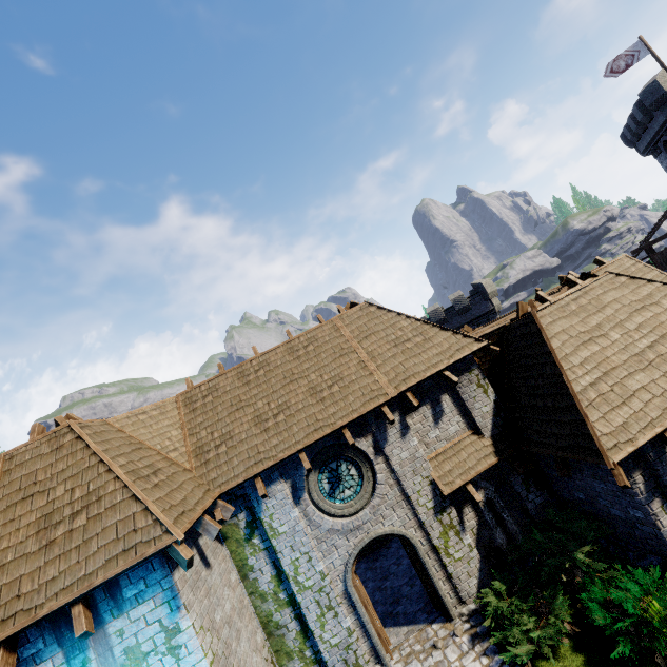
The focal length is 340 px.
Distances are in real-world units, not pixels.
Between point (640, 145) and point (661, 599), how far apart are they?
4161cm

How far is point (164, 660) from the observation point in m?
5.91

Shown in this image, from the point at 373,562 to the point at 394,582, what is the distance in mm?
2021

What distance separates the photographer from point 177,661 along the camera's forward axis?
19.4 ft

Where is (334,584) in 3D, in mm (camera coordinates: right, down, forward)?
(28, 6680, 8981)

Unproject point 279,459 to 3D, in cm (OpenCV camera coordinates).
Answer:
(-144, 340, 903)

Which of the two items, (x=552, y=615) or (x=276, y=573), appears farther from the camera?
(x=276, y=573)

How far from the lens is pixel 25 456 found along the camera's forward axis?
7542 millimetres

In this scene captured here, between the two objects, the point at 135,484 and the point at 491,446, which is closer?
the point at 135,484

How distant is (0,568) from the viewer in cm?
608

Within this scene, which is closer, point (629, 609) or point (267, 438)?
point (629, 609)

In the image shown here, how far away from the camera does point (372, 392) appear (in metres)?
9.94

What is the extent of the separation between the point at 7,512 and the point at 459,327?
3309cm

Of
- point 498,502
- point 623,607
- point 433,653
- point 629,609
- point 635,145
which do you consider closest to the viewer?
point 629,609

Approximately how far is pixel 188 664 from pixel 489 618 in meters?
6.65

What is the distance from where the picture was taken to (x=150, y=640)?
595 centimetres

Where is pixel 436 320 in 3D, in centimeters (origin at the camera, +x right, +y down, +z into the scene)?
(1033, -121, 3370)

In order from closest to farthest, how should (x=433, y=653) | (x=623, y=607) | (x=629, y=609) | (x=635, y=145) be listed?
(x=629, y=609), (x=623, y=607), (x=433, y=653), (x=635, y=145)

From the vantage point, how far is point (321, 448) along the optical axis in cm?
963

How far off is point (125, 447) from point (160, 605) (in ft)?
12.2

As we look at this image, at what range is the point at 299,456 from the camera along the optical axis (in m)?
9.15

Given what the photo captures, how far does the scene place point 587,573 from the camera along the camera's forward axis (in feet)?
26.0

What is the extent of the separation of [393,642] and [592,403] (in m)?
8.30
